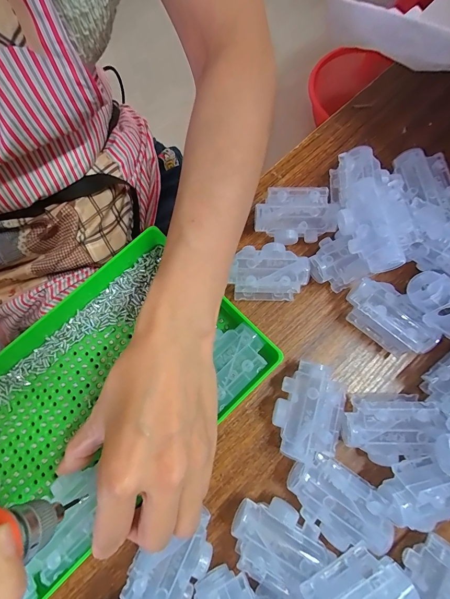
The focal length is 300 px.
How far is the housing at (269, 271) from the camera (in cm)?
25.1
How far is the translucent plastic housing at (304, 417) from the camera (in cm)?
22.4
